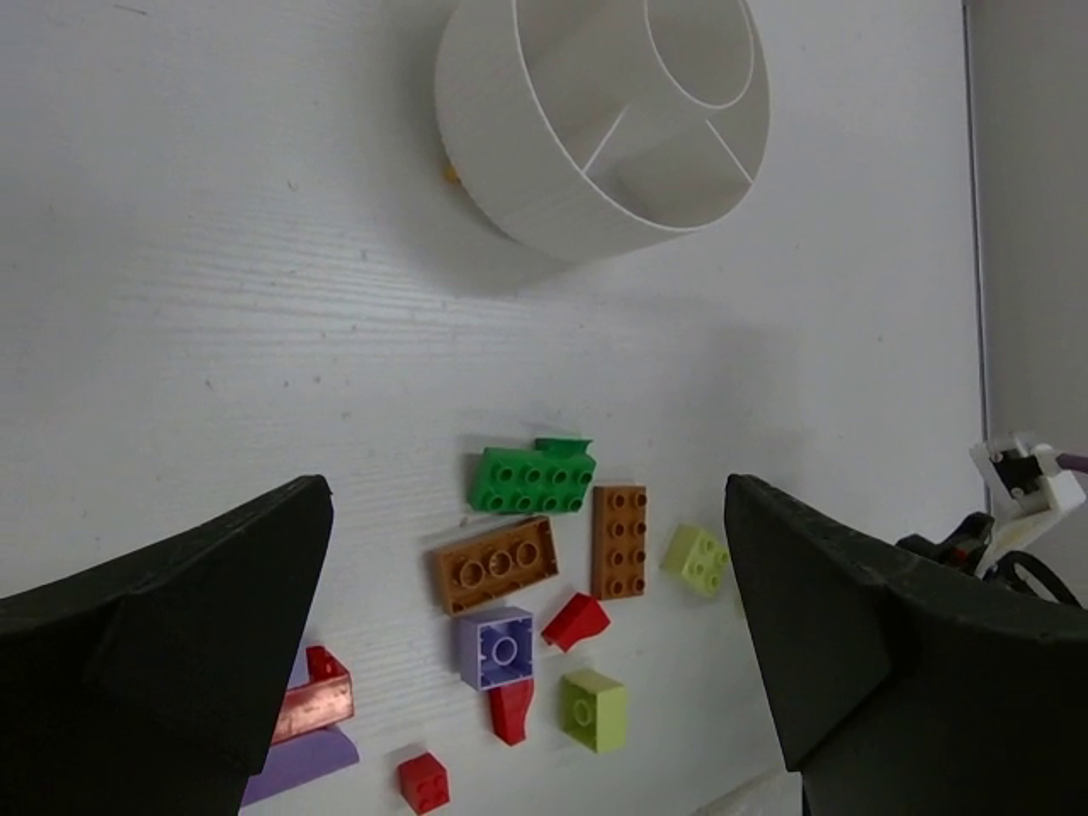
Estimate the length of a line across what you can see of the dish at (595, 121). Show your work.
Actual size ≈ 15.7 cm
Opposite edges: (439, 131), (767, 131)
Apparent size = 767 - 439 = 328 px
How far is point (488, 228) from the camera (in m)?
0.342
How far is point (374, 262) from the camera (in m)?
0.308
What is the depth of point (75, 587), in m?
0.086
